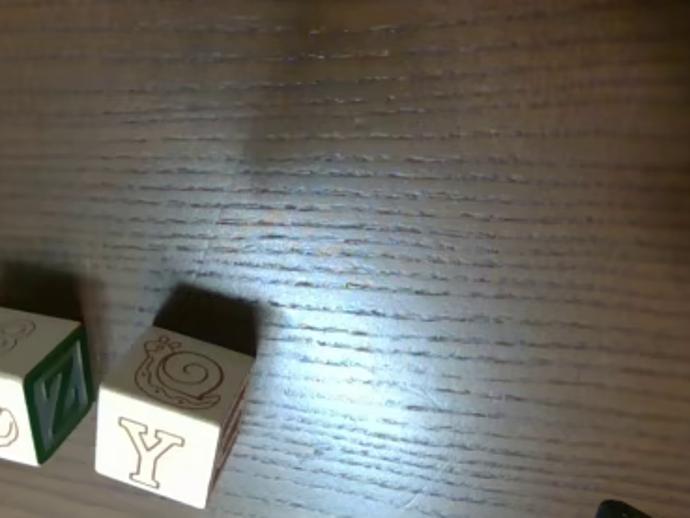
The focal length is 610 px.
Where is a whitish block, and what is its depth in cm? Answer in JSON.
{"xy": [171, 395], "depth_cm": 14.0}
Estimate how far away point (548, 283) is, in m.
0.13
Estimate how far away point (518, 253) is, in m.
0.13
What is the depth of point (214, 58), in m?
0.13
